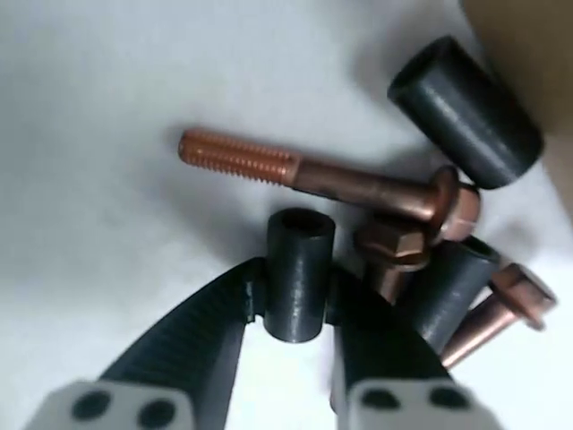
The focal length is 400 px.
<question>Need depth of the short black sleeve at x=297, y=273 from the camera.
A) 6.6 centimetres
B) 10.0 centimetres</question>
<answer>B</answer>
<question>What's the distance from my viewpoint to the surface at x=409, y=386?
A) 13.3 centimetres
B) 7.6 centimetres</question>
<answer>B</answer>
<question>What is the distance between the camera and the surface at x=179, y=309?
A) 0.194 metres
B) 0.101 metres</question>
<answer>B</answer>
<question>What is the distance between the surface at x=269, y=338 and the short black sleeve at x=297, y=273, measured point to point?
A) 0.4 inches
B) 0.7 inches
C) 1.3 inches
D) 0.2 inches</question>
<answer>C</answer>
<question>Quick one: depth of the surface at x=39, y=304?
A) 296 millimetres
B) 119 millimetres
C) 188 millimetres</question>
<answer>B</answer>
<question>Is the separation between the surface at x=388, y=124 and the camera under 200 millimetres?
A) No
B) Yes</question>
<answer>B</answer>
